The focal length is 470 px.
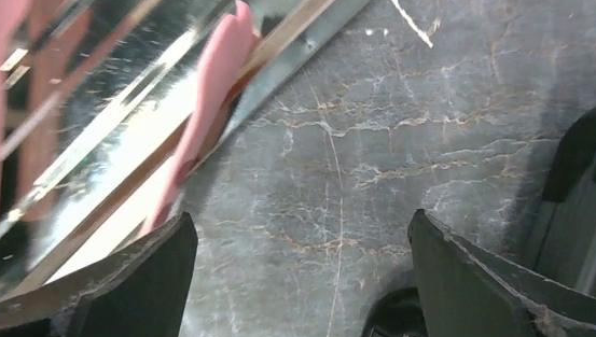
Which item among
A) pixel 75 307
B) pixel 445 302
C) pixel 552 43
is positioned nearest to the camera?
pixel 75 307

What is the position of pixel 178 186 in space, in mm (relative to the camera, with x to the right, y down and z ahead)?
(-51, 8, 200)

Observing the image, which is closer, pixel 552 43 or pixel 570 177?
pixel 570 177

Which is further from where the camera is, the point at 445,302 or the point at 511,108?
the point at 511,108

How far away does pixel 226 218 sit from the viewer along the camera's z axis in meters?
0.21

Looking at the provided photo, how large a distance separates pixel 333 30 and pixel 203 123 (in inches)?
2.82

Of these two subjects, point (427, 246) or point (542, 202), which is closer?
point (427, 246)

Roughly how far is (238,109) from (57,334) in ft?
0.49

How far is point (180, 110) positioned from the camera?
206 mm

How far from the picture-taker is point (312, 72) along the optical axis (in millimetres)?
204

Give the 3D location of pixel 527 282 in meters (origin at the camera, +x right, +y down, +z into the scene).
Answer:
(0.044, 0.022, 0.088)

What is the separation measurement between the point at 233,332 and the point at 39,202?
10.5 centimetres

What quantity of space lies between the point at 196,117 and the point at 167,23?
58 mm

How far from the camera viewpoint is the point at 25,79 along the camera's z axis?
0.20 metres

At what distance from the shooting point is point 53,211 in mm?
210

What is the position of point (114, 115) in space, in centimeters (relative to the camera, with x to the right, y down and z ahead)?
(-8.1, -2.3, 20.6)

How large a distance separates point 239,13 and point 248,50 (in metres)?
0.04

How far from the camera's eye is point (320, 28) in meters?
0.20

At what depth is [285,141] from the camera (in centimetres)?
20.6

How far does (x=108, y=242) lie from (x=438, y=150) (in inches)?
6.05

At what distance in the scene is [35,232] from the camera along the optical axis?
0.21 meters

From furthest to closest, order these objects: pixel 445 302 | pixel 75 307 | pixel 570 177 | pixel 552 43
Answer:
pixel 552 43, pixel 570 177, pixel 445 302, pixel 75 307

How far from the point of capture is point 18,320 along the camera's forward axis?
0.07 metres
